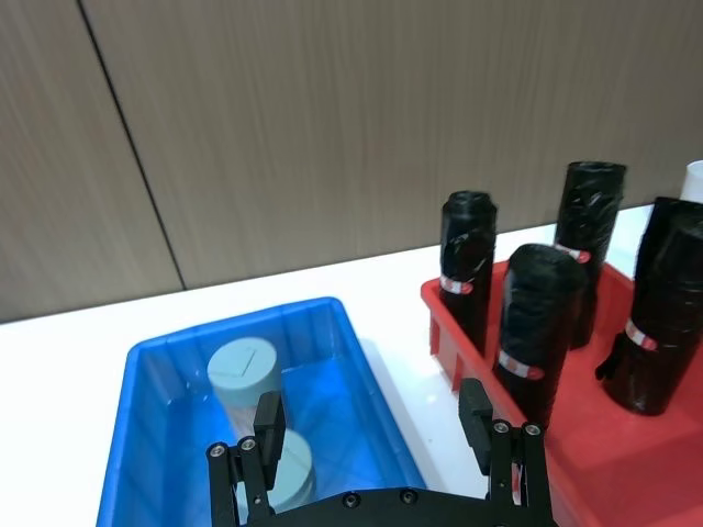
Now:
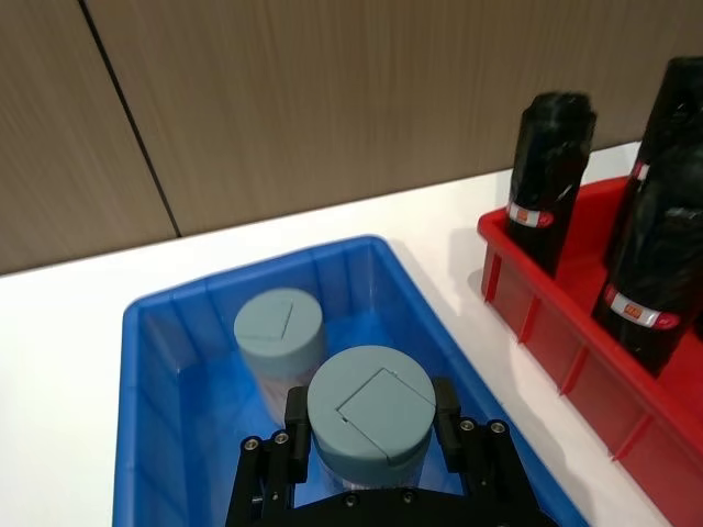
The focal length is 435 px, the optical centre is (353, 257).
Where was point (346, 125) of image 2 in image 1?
[327, 200]
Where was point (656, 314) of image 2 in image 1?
[526, 367]
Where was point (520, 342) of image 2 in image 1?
[453, 389]
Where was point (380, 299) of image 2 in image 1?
[338, 348]
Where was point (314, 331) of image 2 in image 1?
[269, 370]
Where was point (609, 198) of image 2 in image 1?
hidden
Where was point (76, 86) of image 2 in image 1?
[109, 169]
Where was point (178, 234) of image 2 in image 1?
[184, 287]
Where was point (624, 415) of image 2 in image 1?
hidden
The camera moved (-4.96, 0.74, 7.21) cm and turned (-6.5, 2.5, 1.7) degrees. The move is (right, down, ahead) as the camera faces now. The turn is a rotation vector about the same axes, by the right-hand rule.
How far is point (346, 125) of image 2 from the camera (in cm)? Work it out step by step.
Match in image 1: (327, 200)
Lens distortion: small
Without the rotation = (327, 200) rotated by (6.5, -2.5, -1.7) degrees = (305, 150)
Disparity in x = 305 - 346 = -41 px
Pixels from centre = 305 - 353 = -48 px
Depth = (focal length × move right - pixels from centre × move ahead) / disparity = (435 × (-4.96) - (-48) × 7.21) / (-41) = (-2157.6 - (-346.08)) / (-41) = -1811.52 / (-41) = 44.2 cm
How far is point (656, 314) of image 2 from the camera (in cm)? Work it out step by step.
Match in image 1: (526, 367)
Lens distortion: small
Without the rotation = (526, 367) rotated by (6.5, -2.5, -1.7) degrees = (503, 310)
Disparity in x = 503 - 656 = -153 px
Pixels from centre = 503 - 353 = 150 px
Depth = (focal length × move right - pixels from centre × move ahead) / disparity = (435 × (-4.96) - 150 × 7.21) / (-153) = (-2157.6 - 1081.5) / (-153) = -3239.1 / (-153) = 21.2 cm
